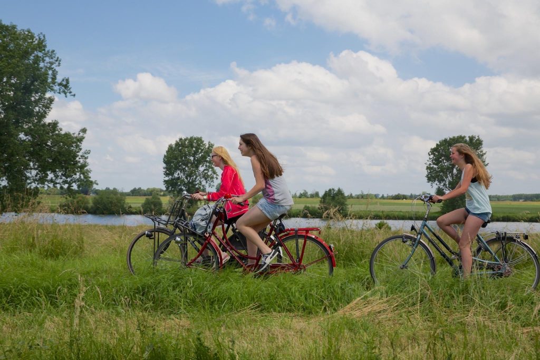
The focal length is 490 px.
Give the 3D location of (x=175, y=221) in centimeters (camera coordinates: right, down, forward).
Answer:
(-127, 55, 657)

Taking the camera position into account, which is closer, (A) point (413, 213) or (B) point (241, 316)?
(B) point (241, 316)

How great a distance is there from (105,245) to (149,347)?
6630mm

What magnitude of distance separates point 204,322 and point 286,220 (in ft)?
20.7

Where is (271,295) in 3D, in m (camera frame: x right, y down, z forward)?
(0.02, 1.34, 5.71)

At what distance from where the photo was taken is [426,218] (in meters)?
6.58

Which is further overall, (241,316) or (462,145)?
(462,145)

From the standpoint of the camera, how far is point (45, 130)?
29719 millimetres

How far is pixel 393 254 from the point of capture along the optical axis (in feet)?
21.8

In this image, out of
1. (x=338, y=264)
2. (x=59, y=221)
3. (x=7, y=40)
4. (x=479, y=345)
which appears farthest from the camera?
(x=7, y=40)

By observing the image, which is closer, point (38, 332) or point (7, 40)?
point (38, 332)

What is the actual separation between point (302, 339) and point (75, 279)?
341 cm

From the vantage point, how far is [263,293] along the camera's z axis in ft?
18.8

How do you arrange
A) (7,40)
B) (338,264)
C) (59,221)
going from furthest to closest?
(7,40) > (59,221) > (338,264)

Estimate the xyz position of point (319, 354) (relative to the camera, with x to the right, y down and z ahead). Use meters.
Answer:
(0.36, 1.27, 3.57)

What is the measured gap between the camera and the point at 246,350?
3656 mm

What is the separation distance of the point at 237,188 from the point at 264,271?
117 centimetres

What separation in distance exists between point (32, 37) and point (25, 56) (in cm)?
162

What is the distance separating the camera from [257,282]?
5902 mm

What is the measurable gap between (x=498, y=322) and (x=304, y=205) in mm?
8242

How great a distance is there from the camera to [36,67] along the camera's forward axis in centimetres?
2953

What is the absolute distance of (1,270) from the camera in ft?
22.1

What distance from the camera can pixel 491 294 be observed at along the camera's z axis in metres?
5.62
